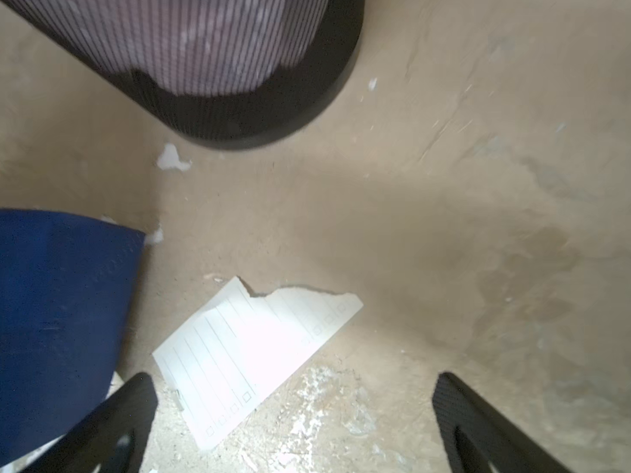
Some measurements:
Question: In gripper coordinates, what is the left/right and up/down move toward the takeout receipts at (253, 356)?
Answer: left: 27 millimetres and down: 68 millimetres

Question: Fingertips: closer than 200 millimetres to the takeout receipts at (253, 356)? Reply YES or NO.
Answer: YES

